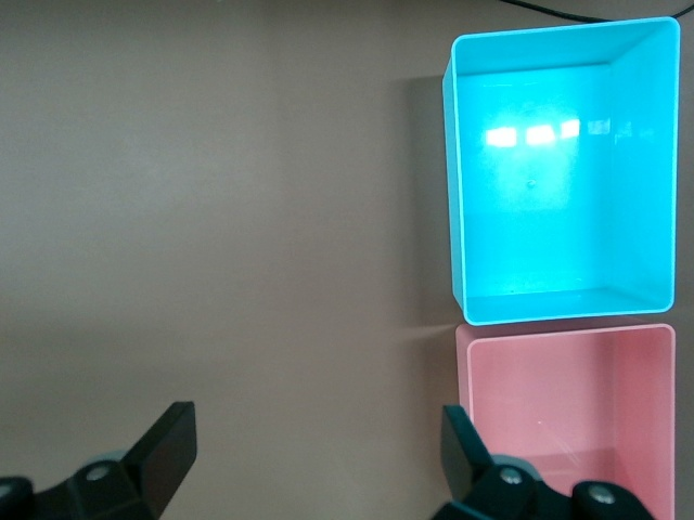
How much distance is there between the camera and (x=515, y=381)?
592mm

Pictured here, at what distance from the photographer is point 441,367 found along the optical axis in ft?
1.945

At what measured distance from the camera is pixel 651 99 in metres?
0.488

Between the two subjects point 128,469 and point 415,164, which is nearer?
point 128,469

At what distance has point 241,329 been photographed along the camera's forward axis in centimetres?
59.2

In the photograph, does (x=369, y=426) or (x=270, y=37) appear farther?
(x=369, y=426)

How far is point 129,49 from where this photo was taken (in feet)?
1.806

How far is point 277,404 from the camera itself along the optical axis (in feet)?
1.981

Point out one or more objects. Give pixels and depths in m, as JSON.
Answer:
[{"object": "blue bin", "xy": [453, 173], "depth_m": 0.508}, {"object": "pink bin", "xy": [467, 358], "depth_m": 0.495}]

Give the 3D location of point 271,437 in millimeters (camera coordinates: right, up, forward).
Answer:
(-114, -256, 610)

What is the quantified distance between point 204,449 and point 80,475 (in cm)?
57.6

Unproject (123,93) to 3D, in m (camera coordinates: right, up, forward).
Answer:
(-0.304, 0.226, 0.557)

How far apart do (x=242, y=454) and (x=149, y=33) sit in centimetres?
59.9

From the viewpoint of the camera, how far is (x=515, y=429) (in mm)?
601

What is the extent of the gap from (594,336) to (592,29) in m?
0.389

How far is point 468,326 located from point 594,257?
20.0 cm

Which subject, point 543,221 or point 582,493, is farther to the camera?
point 543,221

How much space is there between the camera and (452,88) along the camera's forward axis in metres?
0.469
